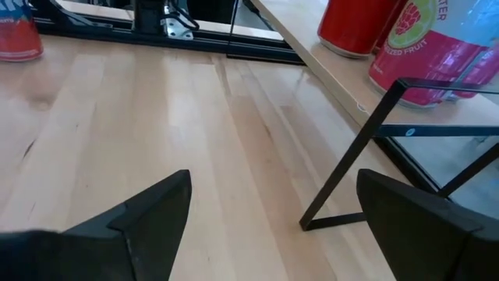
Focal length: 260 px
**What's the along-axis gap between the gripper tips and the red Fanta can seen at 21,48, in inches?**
10.9 inches.

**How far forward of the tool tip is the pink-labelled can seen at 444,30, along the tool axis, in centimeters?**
9.0 centimeters.

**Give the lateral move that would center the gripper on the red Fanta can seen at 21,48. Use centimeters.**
32.9 centimeters to the left.

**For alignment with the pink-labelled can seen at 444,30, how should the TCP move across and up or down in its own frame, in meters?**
0.122 meters to the right, then 0.065 meters up.

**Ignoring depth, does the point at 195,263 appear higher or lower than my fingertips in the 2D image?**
Lower.

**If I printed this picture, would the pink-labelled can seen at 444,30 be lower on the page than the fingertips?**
No.

